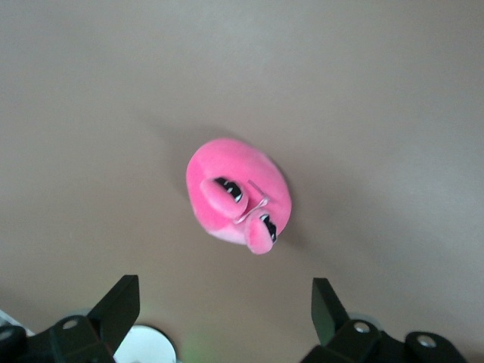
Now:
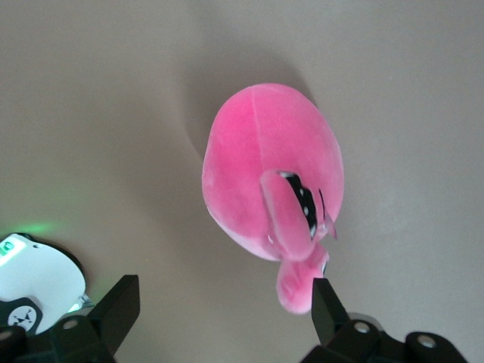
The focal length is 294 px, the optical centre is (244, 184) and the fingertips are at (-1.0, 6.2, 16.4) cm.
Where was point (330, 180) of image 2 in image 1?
[255, 173]
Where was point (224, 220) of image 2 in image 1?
[211, 227]
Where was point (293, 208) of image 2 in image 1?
[219, 190]
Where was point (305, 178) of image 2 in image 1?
[233, 177]
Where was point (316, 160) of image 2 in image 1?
[239, 166]
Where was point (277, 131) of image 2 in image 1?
[214, 161]
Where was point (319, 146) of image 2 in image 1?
[240, 158]
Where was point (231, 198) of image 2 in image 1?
[206, 210]
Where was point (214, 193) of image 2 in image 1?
[199, 214]
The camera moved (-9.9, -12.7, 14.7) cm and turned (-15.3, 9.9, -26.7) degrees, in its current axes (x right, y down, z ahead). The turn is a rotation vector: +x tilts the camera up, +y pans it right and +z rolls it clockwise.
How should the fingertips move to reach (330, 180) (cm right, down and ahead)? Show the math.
In image 1: (255, 173)
Lens distortion: small
With the camera's turn undone = (255, 173) rotated by (15.3, -9.9, 26.7) degrees = (228, 89)
Parallax in x = 228 - 330 = -102 px
Pixels from centre = 228 - 244 = -16 px
Depth = (focal length · move right - pixels from centre · move ahead) / parallax = (294 · (-9.9) - (-16) · 14.7) / (-102) = (-2910.6 - (-235.2)) / (-102) = -2675.4 / (-102) = 26.2 cm
Right of the camera = (x - centre x) · depth / focal length = (330 - 244) · 26.2 / 294 = 7.7 cm
Down from the camera = (y - centre y) · depth / focal length = (180 - 184) · 26.2 / 294 = -0.4 cm
From the fingertips = (right, down, depth) - fingertips = (7.7, -0.4, 26.2) - (-1.0, 6.2, 16.4) = (8.7, -6.6, 9.8) cm
Between the fingers? no
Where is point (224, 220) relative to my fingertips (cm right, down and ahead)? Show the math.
In image 1: (211, 227)
Lens distortion: small
With the camera's turn undone = (211, 227) rotated by (15.3, -9.9, 26.7) degrees = (161, 118)
Parallax in y = 118 - 220 = -102 px
Pixels from centre = 118 - 184 = -66 px
Depth = (focal length · move down - pixels from centre · move ahead) / parallax = (294 · (-12.7) - (-66) · 14.7) / (-102) = (-3733.8 - (-970.2)) / (-102) = -2763.6 / (-102) = 27.1 cm
Right of the camera = (x - centre x) · depth / focal length = (224 - 244) · 27.1 / 294 = -1.8 cm
Down from the camera = (y - centre y) · depth / focal length = (220 - 184) · 27.1 / 294 = 3.3 cm
From the fingertips = (right, down, depth) - fingertips = (-1.8, 3.3, 27.1) - (-1.0, 6.2, 16.4) = (-0.8, -2.9, 10.7) cm
Between the fingers? no
